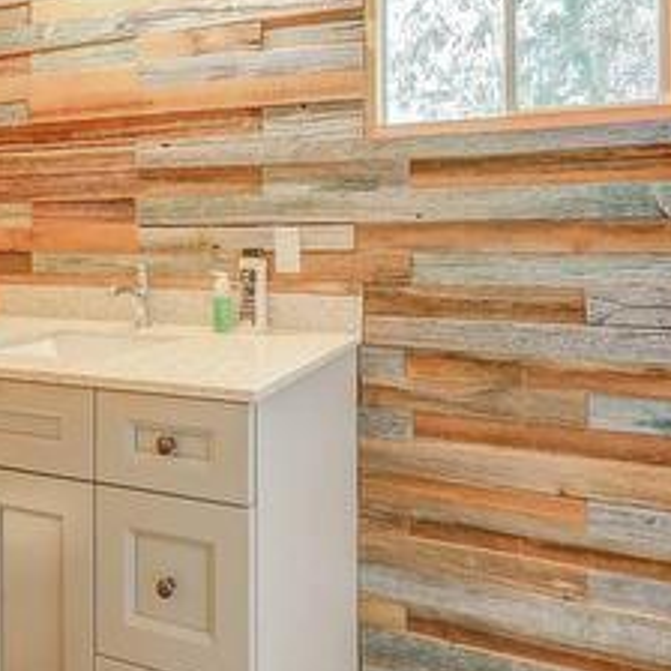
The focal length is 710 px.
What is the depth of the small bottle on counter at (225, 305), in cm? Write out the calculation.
Edges: (224, 271), (224, 332)
Physical size ~ 16.0 cm
Size in the image = 332 - 271 = 61 px
Distance = focal length * physical size / size in the image = 710 * 16.0 / 61 = 186.2 cm
